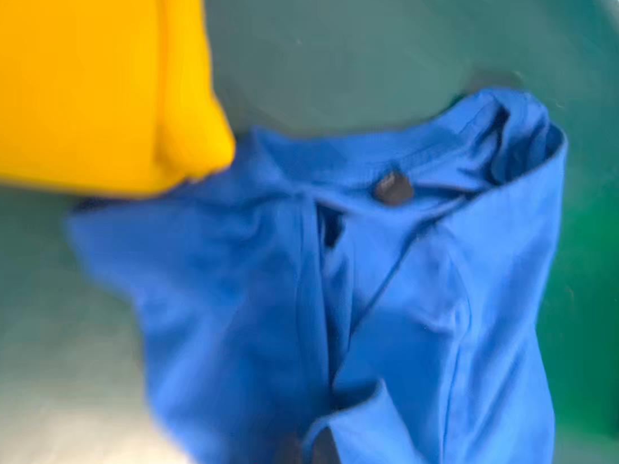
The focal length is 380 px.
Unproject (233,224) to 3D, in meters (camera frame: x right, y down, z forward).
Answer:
(-0.028, -0.003, 0.141)

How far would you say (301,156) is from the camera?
15.6cm

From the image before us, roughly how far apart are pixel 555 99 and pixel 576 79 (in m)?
0.026

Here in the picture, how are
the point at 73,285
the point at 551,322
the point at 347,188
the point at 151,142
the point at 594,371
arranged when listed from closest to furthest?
1. the point at 151,142
2. the point at 73,285
3. the point at 347,188
4. the point at 551,322
5. the point at 594,371

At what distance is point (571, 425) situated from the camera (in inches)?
12.35

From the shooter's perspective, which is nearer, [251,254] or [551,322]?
[251,254]

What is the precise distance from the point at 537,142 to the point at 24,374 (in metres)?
0.248

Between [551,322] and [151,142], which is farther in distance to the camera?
[551,322]

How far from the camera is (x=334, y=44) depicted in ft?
0.524

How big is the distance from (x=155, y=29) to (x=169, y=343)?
0.098 meters

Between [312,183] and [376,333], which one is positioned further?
[376,333]

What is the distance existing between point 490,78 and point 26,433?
0.834 feet

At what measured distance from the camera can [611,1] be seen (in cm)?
25.2

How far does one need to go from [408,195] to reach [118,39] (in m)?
0.124

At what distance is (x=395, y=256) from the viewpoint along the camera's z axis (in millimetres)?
177

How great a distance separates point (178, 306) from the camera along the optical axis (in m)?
0.138

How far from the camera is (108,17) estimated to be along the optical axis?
9.2cm

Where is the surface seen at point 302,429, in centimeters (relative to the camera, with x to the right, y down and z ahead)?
(-0.3, 7.3, 16.0)

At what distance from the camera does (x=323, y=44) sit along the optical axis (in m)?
0.157

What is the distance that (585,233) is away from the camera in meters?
0.282

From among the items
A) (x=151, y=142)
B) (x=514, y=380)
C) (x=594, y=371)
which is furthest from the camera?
(x=594, y=371)

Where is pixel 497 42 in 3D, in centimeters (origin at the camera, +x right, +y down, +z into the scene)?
(10.5, -10.0, 20.5)

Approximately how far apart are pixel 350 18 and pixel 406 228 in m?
0.091
